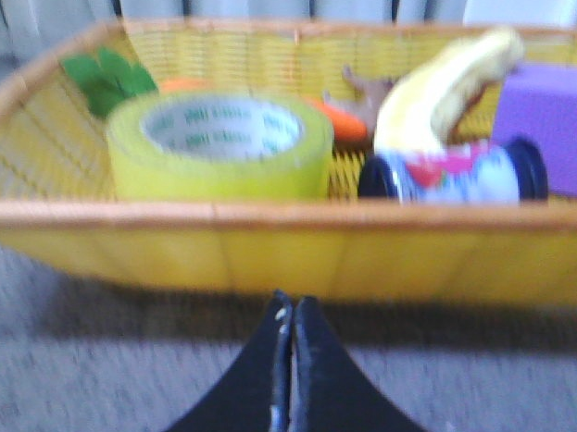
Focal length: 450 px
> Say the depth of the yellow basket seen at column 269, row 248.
16.5cm or so.
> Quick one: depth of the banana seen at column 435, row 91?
Estimated at 29.5cm.
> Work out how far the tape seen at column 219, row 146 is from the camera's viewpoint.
The tape seen at column 219, row 146 sits about 27.4cm away.
